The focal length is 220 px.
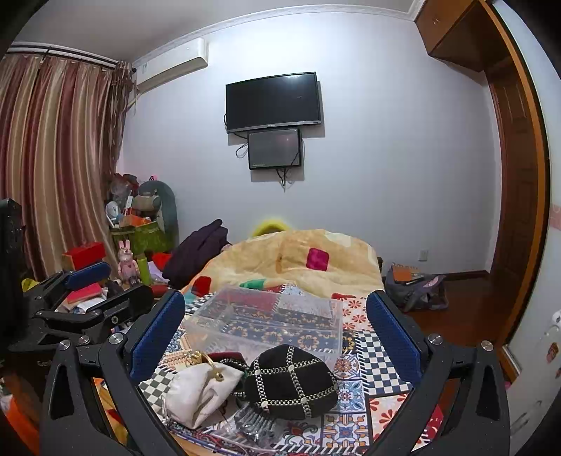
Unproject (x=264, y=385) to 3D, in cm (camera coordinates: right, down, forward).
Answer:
(-1.2, 19.4, 22.5)

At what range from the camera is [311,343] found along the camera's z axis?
0.38m

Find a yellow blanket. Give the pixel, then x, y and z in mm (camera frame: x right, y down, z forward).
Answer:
(298, 259), at (96, 106, 839)

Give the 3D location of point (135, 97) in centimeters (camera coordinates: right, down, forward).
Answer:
(-154.8, -150.8, 169.1)

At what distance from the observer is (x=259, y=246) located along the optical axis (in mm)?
926

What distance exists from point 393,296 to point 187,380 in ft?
4.79

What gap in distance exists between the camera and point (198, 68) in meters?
1.51

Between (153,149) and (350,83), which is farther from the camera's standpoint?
(153,149)

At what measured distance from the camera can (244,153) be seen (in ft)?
5.37

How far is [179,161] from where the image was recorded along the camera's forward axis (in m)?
1.77

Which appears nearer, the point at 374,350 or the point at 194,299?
the point at 374,350

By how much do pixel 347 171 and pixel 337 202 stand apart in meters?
0.24

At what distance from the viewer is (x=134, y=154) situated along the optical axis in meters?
1.86

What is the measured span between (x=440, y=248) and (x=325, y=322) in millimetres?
1683

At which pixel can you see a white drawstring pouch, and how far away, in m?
(201, 394), 0.214 m

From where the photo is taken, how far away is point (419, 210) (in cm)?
144.0

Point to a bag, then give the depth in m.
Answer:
(414,287), 1.193 m

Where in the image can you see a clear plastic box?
(270, 319)

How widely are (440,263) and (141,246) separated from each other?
2540mm

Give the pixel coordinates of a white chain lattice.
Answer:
(290, 380)

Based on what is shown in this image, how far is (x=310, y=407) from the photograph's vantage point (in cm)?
19.6

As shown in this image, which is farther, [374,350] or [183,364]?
[374,350]
